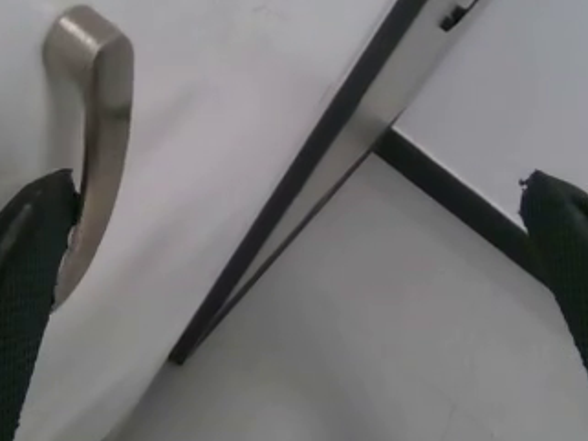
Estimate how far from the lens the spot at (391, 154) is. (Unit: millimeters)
Maybe 1491 millimeters.
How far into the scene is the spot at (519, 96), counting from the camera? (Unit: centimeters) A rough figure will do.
130 centimeters from the camera.
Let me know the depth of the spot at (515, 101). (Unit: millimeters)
Somewhere near 1312 millimeters.
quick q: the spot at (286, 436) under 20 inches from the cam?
No.
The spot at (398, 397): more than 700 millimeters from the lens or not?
Yes.
